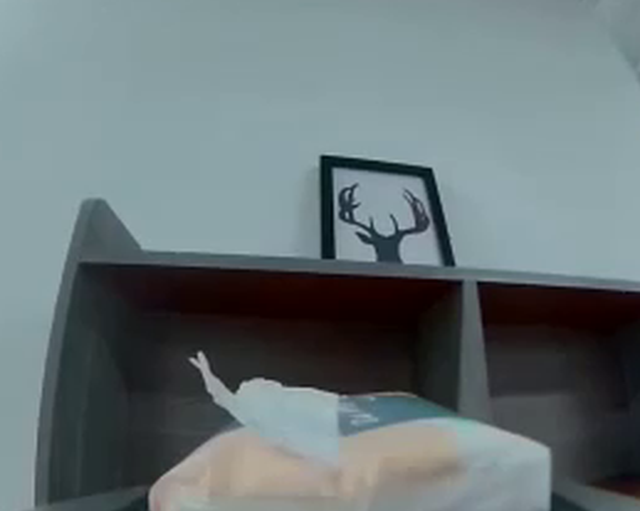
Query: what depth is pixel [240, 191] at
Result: 18.1 inches.
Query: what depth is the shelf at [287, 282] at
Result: 11.6 inches.
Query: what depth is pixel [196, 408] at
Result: 13.5 inches.
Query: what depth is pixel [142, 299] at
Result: 13.2 inches.
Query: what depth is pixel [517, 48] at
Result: 26.9 inches.
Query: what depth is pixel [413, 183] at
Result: 18.7 inches.
